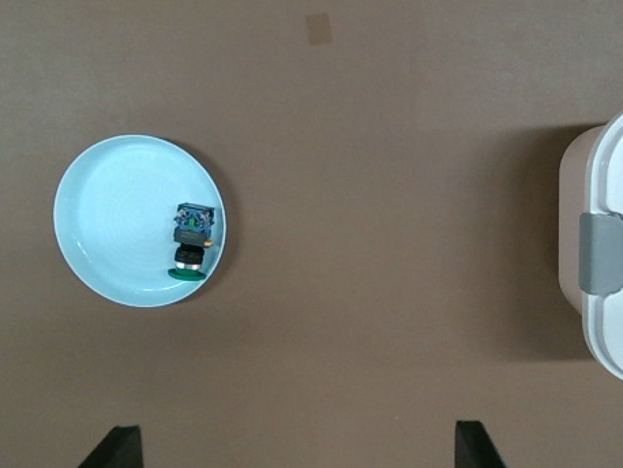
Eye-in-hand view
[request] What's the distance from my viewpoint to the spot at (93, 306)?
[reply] 60.4 cm
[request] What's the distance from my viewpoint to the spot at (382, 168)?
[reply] 55.2 cm
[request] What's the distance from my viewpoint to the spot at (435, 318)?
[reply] 57.6 cm
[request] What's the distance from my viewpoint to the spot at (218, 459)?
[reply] 62.5 cm
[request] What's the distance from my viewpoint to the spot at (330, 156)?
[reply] 55.5 cm
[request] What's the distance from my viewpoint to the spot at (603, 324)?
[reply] 40.8 cm
